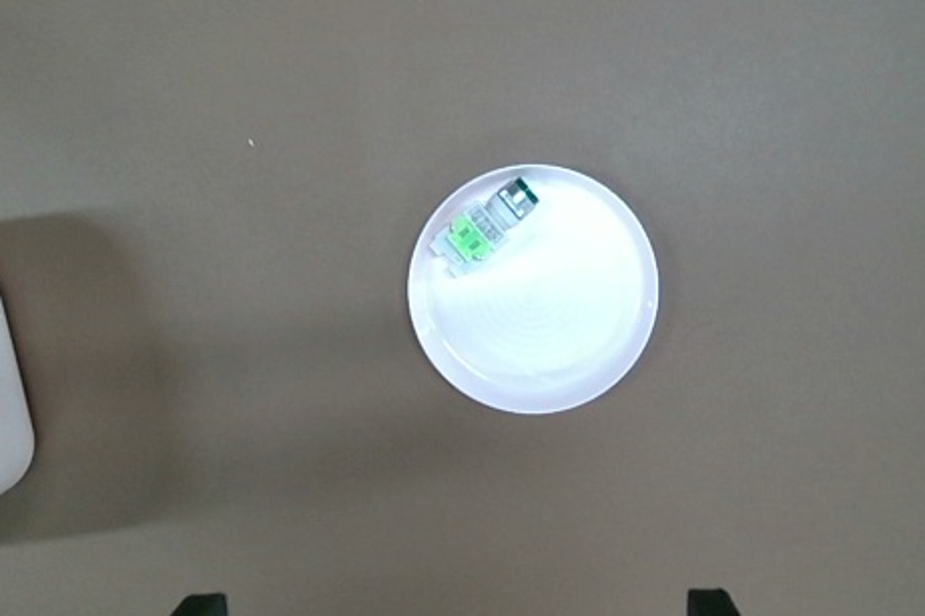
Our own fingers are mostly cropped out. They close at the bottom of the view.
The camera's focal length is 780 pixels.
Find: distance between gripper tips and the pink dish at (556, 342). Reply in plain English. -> Straight-line range from the fingertips to the pink dish at (556, 342): 42.9 cm.
